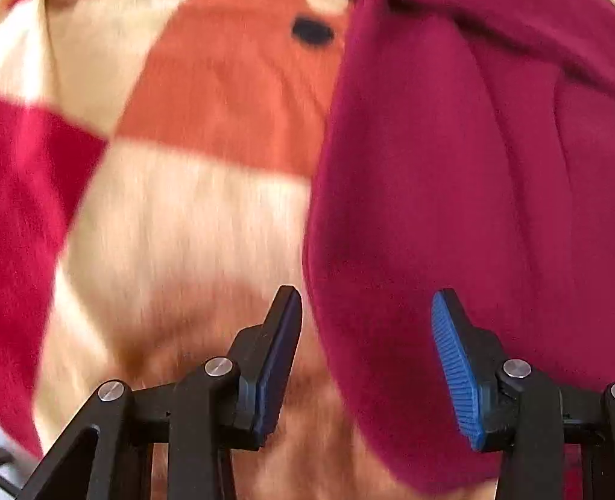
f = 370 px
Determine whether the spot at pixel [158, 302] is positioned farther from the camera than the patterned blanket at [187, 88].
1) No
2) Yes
1

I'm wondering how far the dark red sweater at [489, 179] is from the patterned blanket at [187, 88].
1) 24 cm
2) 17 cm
2

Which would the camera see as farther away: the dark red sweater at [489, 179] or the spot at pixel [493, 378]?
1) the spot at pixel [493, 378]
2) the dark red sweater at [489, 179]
2

